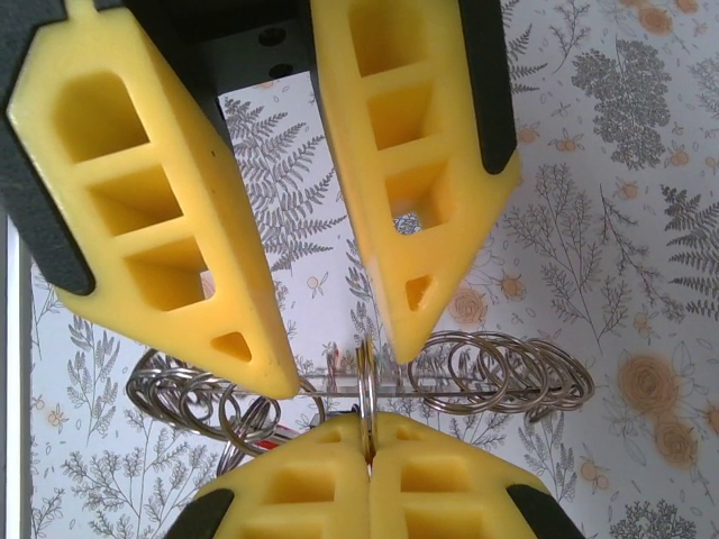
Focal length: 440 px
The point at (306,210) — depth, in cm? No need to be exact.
34 cm
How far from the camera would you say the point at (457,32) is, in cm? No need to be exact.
6 cm
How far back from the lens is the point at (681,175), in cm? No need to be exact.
36 cm
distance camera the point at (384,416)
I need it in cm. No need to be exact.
9 cm
